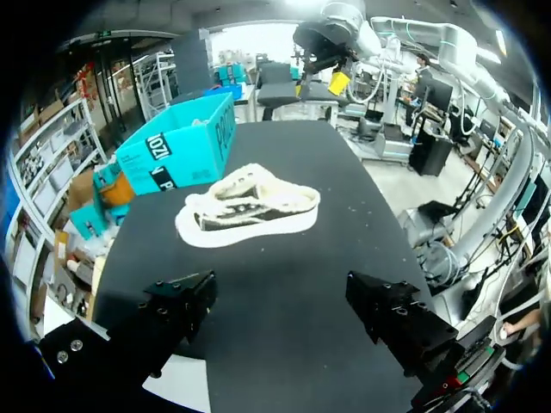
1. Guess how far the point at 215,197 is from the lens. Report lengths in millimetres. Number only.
281
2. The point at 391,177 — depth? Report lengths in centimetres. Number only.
164.1
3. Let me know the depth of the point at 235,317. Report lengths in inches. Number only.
8.9
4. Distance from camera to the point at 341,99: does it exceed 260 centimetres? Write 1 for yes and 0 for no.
0
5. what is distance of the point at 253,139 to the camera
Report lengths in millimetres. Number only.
595
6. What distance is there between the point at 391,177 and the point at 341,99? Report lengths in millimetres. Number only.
990
